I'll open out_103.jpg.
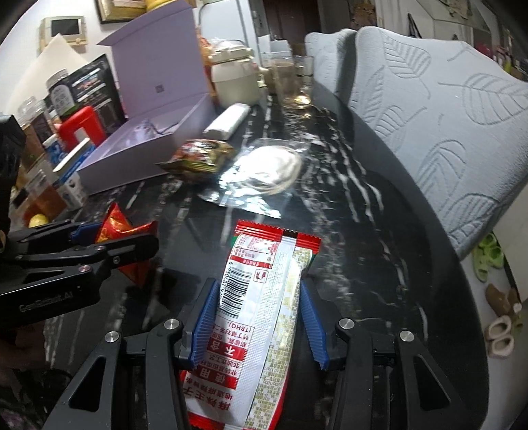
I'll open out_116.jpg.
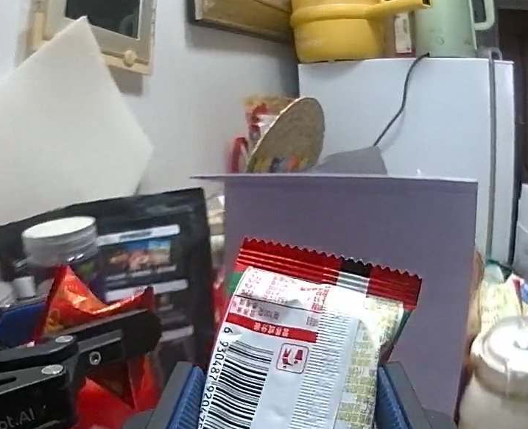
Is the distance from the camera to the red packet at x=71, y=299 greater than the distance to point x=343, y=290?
Yes
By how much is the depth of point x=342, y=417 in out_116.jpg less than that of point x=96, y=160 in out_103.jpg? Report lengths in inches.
8.1 inches
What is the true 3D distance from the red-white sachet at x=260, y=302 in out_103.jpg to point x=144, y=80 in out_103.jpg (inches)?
20.2 inches
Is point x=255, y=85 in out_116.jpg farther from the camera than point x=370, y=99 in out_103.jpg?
Yes
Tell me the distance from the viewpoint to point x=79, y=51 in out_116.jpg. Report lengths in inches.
21.1 inches
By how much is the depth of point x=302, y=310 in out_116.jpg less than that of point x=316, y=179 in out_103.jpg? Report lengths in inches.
3.6 inches
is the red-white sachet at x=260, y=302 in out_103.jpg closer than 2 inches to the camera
No
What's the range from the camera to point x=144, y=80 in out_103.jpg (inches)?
14.0 inches
